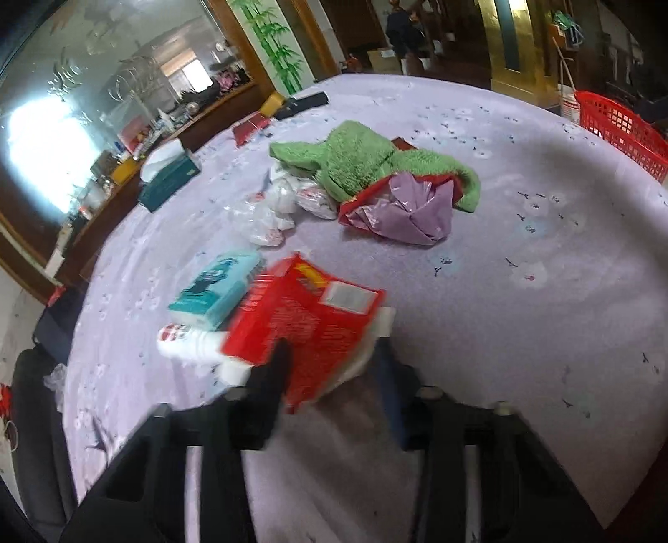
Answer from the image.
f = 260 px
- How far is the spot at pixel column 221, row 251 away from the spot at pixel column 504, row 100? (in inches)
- approx. 17.1 in
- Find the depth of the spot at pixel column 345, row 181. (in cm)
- approx. 16.3 cm
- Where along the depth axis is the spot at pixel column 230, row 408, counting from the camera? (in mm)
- approx. 70 mm
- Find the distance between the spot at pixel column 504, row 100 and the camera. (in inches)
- approx. 9.6 in
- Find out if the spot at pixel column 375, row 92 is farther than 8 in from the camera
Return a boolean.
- true
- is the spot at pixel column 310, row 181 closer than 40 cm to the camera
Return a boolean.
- true
